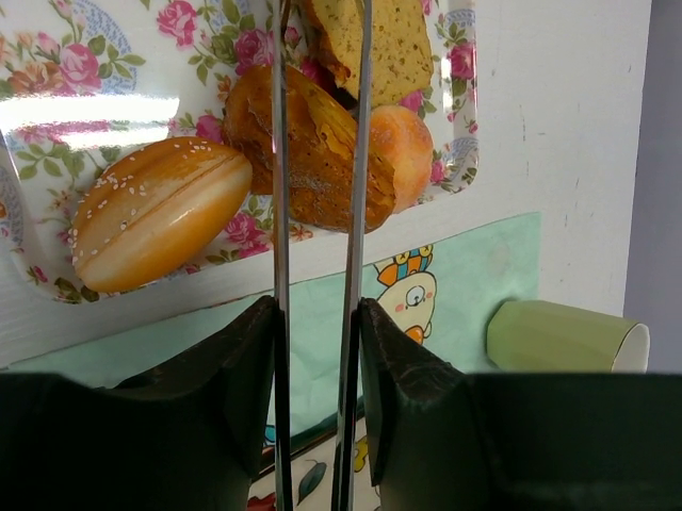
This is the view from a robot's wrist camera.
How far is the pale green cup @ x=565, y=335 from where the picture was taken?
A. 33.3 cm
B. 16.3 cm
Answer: A.
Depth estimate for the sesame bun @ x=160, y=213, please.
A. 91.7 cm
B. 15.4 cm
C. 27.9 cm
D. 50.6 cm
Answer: B.
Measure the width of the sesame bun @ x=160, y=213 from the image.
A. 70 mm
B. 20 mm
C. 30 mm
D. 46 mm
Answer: D.
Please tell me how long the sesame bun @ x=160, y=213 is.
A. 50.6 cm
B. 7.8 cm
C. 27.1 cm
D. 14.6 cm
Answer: B.
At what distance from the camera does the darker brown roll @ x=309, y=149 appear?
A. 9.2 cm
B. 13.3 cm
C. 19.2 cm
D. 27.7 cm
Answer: C.
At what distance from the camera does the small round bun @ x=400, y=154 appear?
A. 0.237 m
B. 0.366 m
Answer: A.
